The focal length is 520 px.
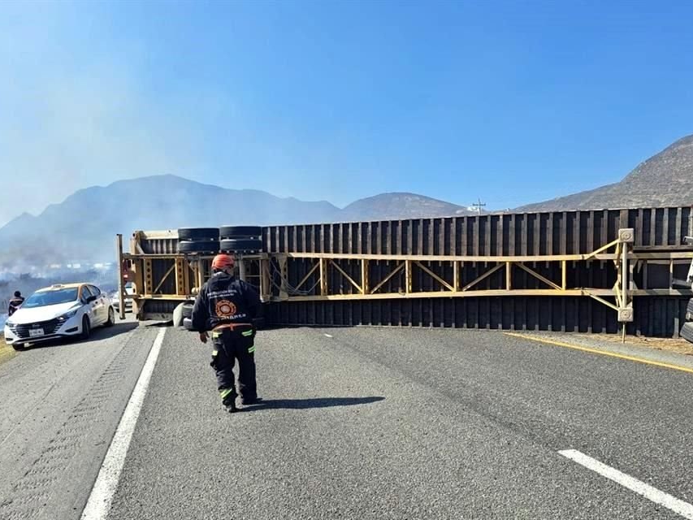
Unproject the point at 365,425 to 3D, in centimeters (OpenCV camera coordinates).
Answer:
(19, 166, 519)

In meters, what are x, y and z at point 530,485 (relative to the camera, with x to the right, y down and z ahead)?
(1.31, 1.61, 3.65)

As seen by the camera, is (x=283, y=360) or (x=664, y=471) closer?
(x=664, y=471)

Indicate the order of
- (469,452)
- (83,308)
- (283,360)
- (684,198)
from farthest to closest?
(684,198) > (83,308) > (283,360) > (469,452)

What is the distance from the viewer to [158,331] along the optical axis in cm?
1417

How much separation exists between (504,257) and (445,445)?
7.80m

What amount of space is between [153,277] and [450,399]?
12473 mm

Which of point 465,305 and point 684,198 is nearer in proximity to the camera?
point 465,305

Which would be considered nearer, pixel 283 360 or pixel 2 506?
pixel 2 506

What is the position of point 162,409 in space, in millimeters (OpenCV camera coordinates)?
(-2157, 1747, 6113)

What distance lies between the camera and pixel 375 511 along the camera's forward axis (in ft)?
11.2

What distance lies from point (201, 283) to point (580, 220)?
32.4 ft

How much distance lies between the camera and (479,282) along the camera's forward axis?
12.1 meters

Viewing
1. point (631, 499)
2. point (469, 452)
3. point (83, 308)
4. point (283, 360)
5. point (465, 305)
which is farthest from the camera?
point (83, 308)

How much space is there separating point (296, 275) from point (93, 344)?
5.42m

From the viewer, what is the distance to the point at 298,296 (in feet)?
47.3

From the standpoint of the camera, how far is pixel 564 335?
1067 centimetres

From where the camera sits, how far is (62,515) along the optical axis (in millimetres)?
3607

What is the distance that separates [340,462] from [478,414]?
1.79 metres

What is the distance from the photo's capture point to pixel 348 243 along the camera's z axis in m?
14.1

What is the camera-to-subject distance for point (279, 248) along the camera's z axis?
14962 mm

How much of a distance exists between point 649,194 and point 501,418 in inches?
1657

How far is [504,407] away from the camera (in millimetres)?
5586
